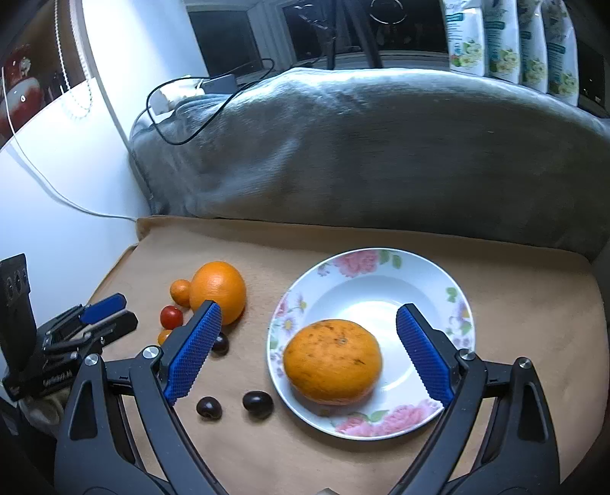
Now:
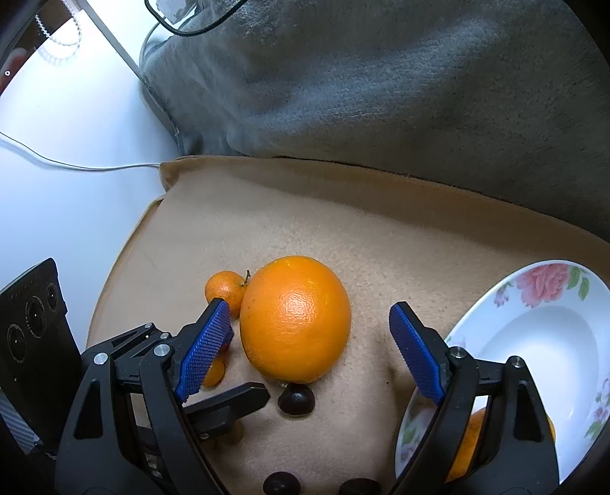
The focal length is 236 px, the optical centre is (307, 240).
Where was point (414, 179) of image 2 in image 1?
[285, 224]
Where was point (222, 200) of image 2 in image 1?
[181, 245]
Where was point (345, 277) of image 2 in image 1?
[247, 279]
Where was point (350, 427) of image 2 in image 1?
[249, 358]
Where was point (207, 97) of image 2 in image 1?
[176, 176]
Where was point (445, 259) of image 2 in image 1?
[301, 263]
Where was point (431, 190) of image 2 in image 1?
[294, 229]
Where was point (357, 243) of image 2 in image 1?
[255, 261]
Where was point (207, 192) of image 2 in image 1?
[171, 241]
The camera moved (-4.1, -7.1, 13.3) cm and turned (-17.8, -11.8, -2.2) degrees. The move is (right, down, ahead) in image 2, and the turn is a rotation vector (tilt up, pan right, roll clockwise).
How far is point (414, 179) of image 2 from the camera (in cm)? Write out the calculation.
Match in image 1: (285, 224)
Lens distortion: too large to triangulate
Estimated depth ≈ 15.1 cm
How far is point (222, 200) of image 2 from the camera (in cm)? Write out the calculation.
Match in image 1: (181, 245)
Lens distortion: too large to triangulate
Estimated depth ≈ 25.7 cm
